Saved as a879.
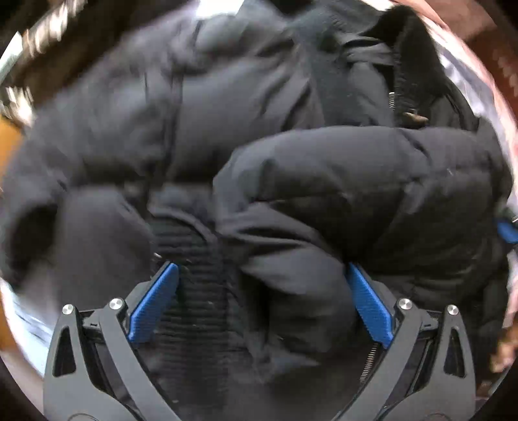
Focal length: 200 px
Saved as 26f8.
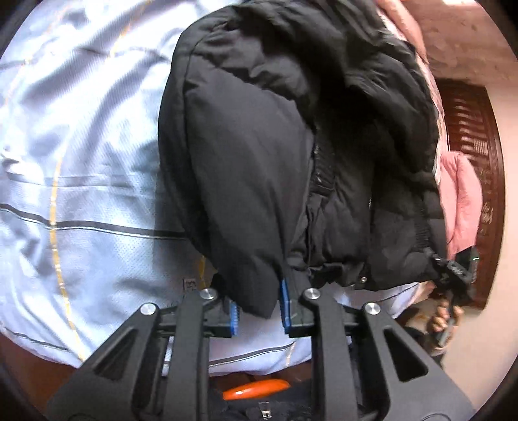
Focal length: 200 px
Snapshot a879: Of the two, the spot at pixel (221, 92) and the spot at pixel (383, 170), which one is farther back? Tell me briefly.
The spot at pixel (221, 92), by depth.

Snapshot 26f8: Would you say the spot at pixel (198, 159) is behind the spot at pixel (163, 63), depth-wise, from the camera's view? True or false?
False

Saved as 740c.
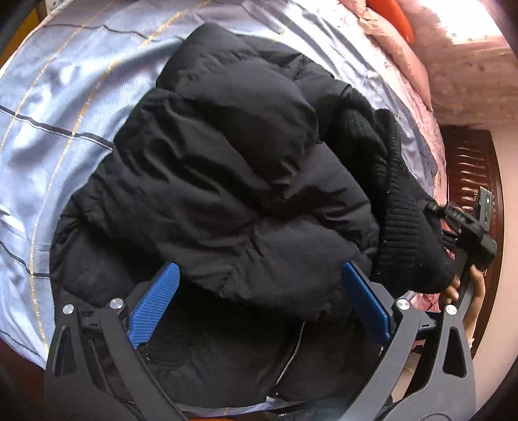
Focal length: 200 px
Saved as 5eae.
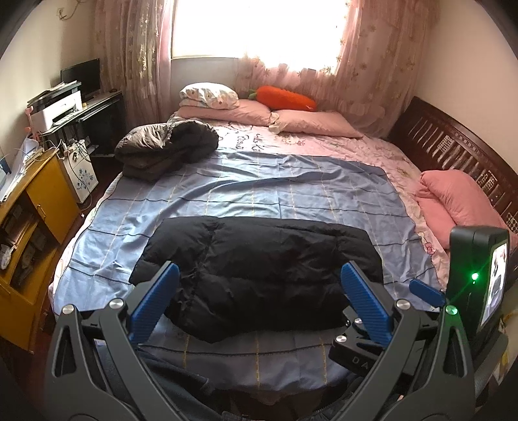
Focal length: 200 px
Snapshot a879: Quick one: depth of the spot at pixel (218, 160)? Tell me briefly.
Its depth is about 14.2cm.

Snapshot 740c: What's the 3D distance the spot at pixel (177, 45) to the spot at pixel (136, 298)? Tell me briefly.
Somewhere around 21.4cm.

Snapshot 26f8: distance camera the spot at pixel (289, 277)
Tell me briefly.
Looks like 8.6cm.

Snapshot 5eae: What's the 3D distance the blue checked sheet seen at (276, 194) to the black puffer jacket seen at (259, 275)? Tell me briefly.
About 42.8cm apart.

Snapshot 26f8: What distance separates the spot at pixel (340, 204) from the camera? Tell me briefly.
That's 13.7cm.

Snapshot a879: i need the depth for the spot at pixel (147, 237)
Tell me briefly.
Estimated at 12.8cm.

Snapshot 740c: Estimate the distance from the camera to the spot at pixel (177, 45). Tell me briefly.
Looks like 13.6cm.

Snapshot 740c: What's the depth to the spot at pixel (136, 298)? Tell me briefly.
Roughly 7.0cm from the viewpoint.

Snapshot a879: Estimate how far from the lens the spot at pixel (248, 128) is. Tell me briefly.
Approximately 14.1cm.

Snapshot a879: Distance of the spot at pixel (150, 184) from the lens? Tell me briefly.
That's 14.2cm.

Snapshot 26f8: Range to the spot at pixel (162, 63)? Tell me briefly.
The spot at pixel (162, 63) sits about 10.1cm away.

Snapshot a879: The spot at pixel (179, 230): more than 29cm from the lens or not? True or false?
False

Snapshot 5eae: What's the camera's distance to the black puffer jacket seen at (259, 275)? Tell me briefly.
Approximately 37.2cm.

